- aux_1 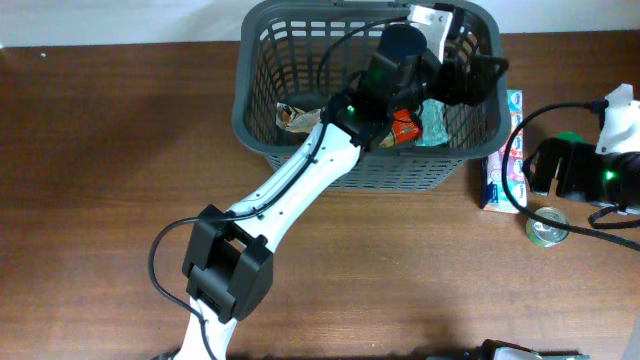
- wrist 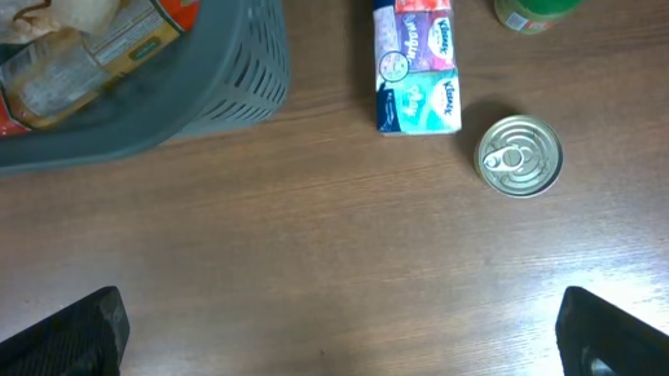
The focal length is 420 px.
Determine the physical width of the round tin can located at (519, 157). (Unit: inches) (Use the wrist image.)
about 3.0 inches
